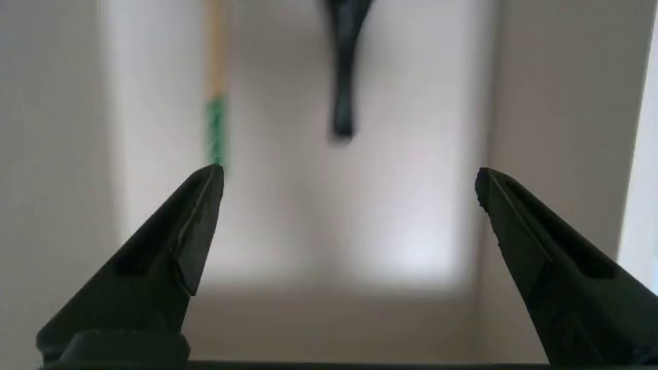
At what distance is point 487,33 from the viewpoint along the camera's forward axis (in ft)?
0.869

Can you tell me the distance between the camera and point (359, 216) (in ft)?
1.026

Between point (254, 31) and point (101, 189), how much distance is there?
183 millimetres

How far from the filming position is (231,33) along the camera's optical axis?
272mm

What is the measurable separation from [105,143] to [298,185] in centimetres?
16.7

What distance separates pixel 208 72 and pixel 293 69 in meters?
0.073

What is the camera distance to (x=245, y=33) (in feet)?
0.890

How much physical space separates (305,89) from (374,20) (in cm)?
7.9

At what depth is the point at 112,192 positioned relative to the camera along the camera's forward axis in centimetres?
29.0

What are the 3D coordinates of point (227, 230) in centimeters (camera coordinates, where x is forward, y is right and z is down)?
(31.3, -9.3, 4.3)

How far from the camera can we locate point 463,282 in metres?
0.326

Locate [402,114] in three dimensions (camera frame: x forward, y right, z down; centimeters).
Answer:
(29.0, 6.6, -6.1)

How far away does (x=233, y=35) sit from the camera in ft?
0.895

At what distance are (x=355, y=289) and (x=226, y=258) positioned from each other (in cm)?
12.7

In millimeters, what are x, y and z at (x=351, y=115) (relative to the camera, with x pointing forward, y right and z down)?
(291, 22, -60)

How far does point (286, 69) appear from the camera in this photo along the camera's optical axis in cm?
28.4

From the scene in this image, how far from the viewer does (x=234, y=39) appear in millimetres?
274

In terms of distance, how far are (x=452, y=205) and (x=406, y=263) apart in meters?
0.071
